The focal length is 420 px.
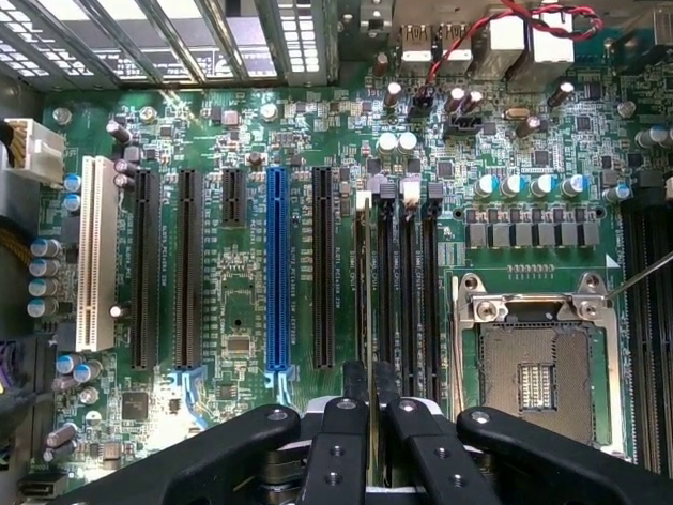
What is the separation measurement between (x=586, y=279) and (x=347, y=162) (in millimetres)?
122

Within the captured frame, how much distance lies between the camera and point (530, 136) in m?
0.20

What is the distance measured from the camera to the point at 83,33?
0.530 feet

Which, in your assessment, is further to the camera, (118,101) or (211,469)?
(118,101)

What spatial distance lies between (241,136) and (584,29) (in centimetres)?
16.3

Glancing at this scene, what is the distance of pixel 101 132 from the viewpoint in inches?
7.82

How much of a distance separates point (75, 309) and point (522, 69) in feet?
0.75

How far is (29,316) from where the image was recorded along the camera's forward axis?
0.629 feet

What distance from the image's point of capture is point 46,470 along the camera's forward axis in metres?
0.19

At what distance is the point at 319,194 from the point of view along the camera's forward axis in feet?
0.62

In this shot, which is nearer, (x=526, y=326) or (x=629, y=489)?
(x=629, y=489)

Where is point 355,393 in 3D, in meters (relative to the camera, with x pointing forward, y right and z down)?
(0.126, 0.006, 0.042)

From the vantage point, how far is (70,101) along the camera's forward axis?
0.20m

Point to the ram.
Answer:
(363, 286)

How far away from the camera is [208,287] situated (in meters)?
0.19

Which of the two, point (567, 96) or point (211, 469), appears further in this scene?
point (567, 96)

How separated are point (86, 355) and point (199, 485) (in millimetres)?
139

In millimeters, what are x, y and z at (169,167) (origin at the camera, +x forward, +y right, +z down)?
(198, -79, -40)
